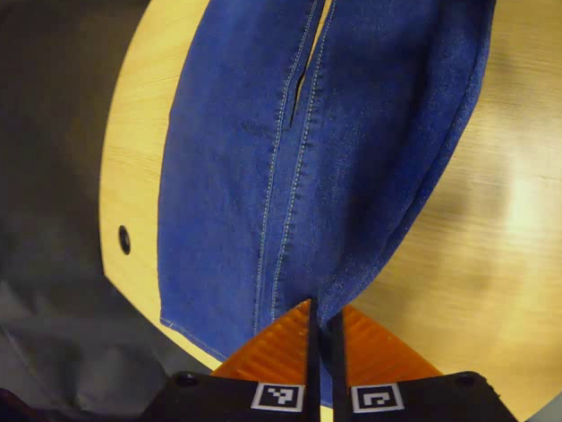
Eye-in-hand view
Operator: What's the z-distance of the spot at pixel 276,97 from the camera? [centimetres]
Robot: approximately 22.1 cm
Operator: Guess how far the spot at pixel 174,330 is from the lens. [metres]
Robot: approximately 0.364 m
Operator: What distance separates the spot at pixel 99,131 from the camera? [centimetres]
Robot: approximately 45.8 cm
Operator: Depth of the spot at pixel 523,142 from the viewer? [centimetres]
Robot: approximately 12.7 cm
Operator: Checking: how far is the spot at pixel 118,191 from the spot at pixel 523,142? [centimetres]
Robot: approximately 54.5 cm
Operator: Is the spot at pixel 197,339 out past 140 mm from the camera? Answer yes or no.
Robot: yes
